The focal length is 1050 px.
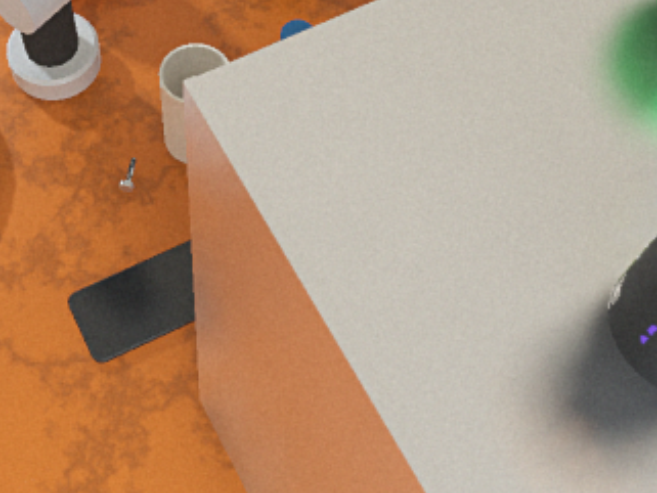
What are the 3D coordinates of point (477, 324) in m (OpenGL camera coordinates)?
(0.058, -0.030, -0.441)

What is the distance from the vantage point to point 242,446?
0.813 m

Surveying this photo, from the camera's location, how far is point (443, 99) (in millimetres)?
485

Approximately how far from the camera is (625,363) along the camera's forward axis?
1.445 feet

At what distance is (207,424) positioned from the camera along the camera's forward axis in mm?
927

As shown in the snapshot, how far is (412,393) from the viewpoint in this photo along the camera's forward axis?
0.426 m

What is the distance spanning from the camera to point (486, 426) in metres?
0.424

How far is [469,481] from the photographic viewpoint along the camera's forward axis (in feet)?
1.359

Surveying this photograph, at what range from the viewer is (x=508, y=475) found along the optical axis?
1.368ft

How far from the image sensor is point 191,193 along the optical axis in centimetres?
57.2
